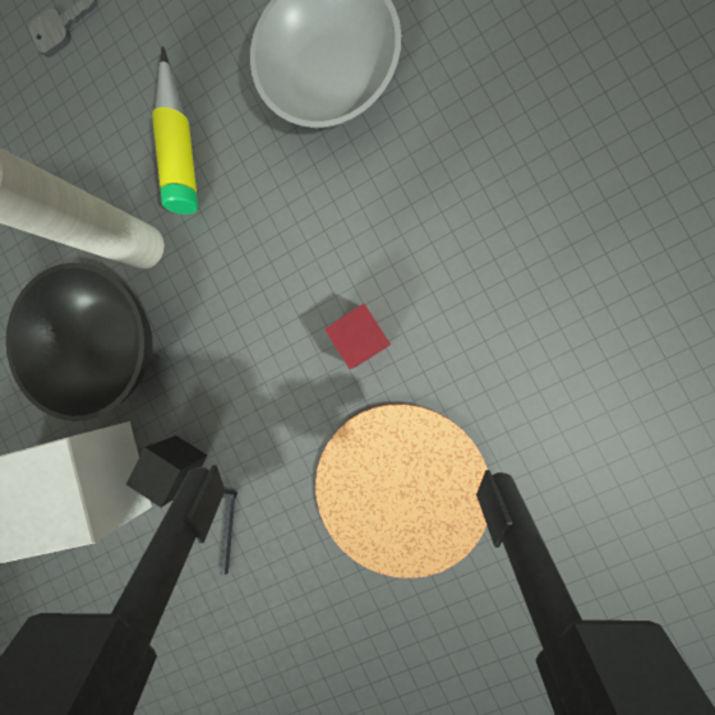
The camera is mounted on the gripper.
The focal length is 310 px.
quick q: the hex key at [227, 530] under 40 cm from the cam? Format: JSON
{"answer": true}
